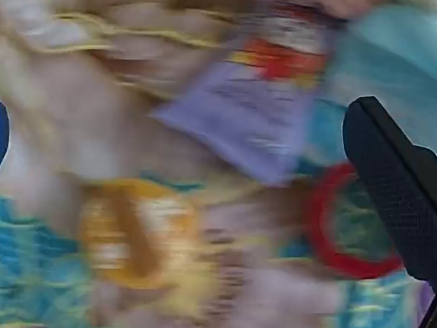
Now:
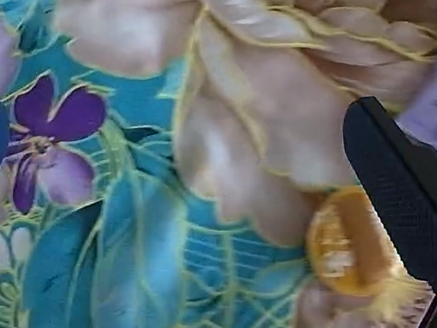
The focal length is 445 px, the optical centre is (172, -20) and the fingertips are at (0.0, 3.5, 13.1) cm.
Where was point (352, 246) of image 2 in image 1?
[126, 239]
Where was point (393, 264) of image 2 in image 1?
[172, 257]
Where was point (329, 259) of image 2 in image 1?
[101, 250]
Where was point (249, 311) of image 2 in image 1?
[44, 299]
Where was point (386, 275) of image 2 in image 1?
[165, 269]
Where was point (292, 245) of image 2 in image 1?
[81, 237]
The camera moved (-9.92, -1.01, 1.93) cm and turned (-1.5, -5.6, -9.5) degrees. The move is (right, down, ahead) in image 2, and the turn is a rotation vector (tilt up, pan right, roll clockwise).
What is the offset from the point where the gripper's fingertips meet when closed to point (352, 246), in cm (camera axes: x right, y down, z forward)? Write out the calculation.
In image 1: (126, 239)
Lens distortion: too large to triangulate
Depth ≈ 15.4 cm
Right of the camera ≈ 7.7 cm
Down from the camera ≈ 11.4 cm
From the fingertips = (right, down, depth) − fingertips = (7.7, 11.4, 15.4) − (0.0, 3.5, 13.1) = (7.7, 7.9, 2.3) cm
If I closed now, would that point be between the fingertips? no
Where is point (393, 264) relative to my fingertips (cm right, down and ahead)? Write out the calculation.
In image 1: (172, 257)
Lens distortion: too large to triangulate
Depth ≈ 14.7 cm
Right of the camera ≈ 9.6 cm
Down from the camera ≈ 12.3 cm
From the fingertips = (right, down, depth) − fingertips = (9.6, 12.3, 14.7) − (0.0, 3.5, 13.1) = (9.6, 8.8, 1.6) cm
If I closed now, would that point be between the fingertips? no
